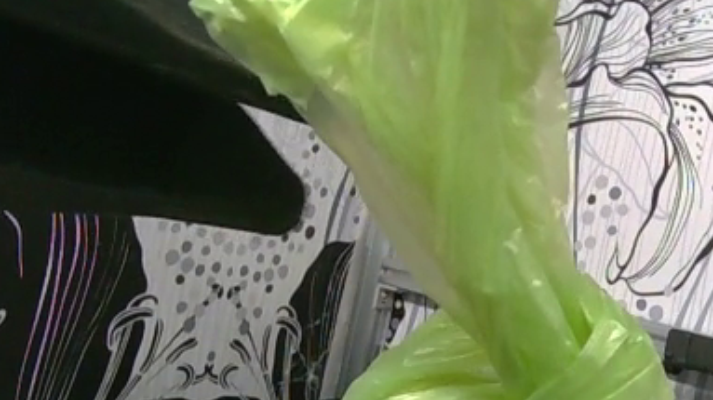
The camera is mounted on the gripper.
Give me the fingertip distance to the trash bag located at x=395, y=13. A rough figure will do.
0.08 m
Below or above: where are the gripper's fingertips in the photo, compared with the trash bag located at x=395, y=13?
below
